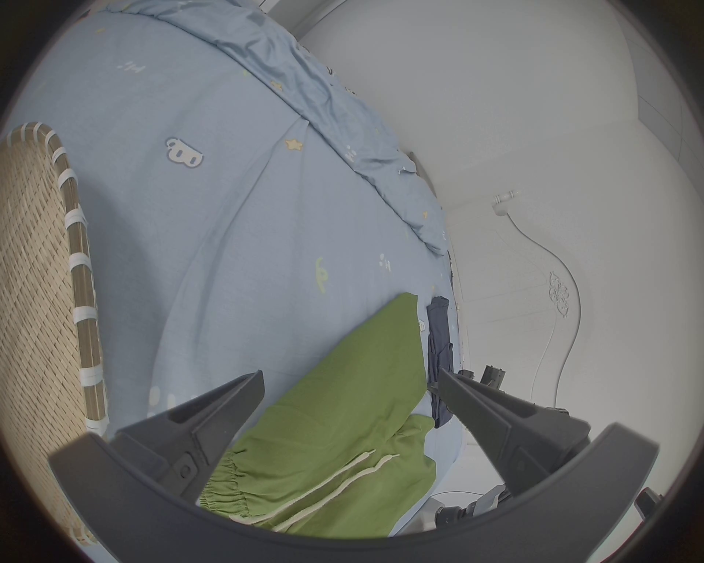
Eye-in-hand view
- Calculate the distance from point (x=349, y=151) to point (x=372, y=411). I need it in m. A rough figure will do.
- They're about 0.53m apart.
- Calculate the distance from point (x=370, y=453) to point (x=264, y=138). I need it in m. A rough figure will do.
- They're about 0.50m apart.
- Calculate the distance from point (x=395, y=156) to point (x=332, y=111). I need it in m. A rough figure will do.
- They're about 0.26m apart.
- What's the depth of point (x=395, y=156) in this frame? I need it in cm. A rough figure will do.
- About 54cm.
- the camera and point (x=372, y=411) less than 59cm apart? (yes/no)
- Yes.
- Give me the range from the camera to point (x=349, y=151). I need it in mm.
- Close to 405mm.
